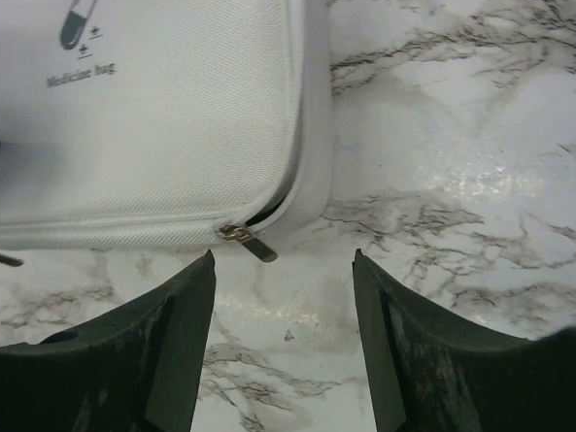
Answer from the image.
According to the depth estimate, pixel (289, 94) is 17.9 centimetres from the camera.
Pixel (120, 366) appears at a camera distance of 7.2 centimetres.
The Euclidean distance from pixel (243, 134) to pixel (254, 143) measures 0.7 centimetres.
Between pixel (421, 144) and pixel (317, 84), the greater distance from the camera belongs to pixel (421, 144).
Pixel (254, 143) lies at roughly 18.4 centimetres from the camera.
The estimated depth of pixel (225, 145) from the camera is 18.8 centimetres.
